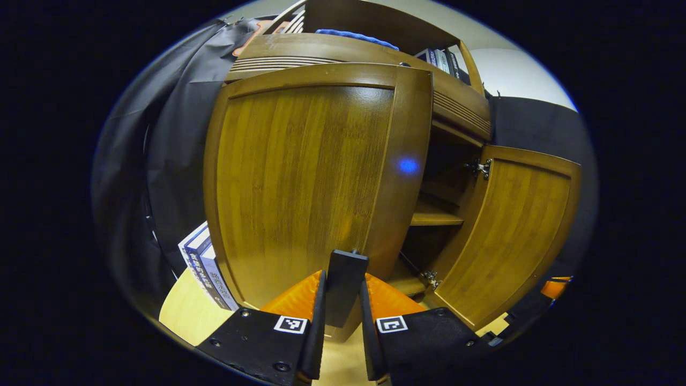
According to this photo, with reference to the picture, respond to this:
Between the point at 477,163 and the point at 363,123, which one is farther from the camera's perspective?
the point at 477,163

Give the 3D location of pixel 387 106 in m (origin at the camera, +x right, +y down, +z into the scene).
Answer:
(0.034, -0.077, 0.117)

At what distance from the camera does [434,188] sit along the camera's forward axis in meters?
0.460

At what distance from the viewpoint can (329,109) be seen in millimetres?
128

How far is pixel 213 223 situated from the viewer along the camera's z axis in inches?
8.30

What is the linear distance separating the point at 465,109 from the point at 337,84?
0.300m

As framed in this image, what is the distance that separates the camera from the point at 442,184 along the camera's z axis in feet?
1.407

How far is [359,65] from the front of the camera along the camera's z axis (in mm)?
109

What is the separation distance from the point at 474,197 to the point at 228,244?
19.68 inches

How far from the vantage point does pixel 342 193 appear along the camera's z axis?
0.468 feet

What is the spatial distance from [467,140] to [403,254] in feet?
1.600

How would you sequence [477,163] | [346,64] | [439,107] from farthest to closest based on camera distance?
1. [477,163]
2. [439,107]
3. [346,64]

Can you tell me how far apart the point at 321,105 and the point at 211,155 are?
17.5cm

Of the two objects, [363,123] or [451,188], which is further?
[451,188]

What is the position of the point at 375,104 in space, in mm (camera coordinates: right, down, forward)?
(26, -79, 118)

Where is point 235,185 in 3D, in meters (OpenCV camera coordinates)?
(-0.136, -0.010, 0.184)

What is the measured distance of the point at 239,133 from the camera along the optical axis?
16.6 centimetres

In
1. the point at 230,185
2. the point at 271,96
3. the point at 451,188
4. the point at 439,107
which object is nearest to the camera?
the point at 271,96

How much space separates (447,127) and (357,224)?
0.274 meters

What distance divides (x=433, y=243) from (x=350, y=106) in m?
0.482

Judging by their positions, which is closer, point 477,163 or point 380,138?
point 380,138

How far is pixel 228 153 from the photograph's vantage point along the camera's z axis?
178 millimetres

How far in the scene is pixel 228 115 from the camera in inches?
6.51
